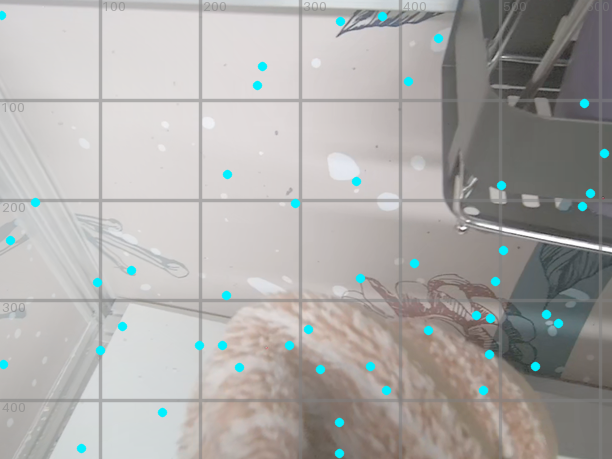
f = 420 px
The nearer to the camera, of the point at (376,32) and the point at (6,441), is the point at (376,32).
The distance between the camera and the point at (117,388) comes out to 50.6 cm.
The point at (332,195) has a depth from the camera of 44.0 cm.
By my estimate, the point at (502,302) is 50.5 cm from the camera.
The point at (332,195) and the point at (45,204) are 33.7 cm apart.
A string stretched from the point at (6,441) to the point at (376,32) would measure 58.8 cm.
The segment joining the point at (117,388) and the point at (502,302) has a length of 47.4 cm.
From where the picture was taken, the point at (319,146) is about 40.2 cm away.
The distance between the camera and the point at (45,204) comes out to 47.5 cm.
